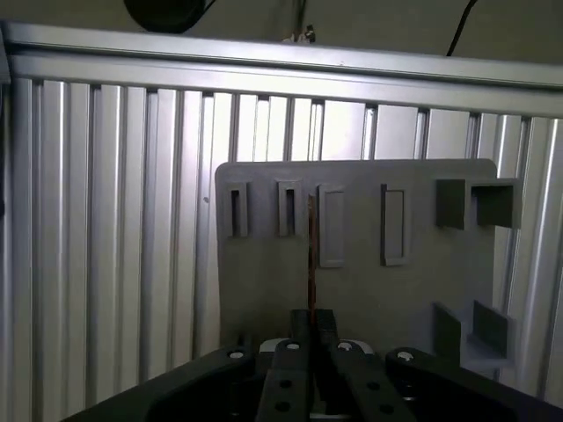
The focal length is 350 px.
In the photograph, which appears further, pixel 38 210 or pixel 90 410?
pixel 38 210

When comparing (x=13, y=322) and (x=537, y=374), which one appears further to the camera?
(x=537, y=374)

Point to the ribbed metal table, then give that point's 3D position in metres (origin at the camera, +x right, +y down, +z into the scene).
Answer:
(106, 220), at (-0.127, 0.004, 0.251)

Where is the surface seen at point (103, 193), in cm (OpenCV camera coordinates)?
(-12.9, -1.5, 24.9)

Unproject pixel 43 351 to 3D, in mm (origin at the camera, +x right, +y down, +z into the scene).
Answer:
(-179, 102, 258)

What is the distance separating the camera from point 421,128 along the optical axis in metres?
0.26

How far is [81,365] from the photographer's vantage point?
259 millimetres

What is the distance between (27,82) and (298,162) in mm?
197

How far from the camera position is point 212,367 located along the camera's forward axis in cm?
10.0

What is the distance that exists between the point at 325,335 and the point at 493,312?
17.2 cm

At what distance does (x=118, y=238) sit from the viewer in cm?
25.2

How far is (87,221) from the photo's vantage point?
0.25m

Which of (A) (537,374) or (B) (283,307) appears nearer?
(B) (283,307)

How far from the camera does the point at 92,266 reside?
0.832 feet

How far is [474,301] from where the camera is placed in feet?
0.85

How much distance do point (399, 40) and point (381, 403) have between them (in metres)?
1.17

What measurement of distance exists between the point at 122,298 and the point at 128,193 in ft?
0.26

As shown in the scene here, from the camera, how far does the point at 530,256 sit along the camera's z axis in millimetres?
267
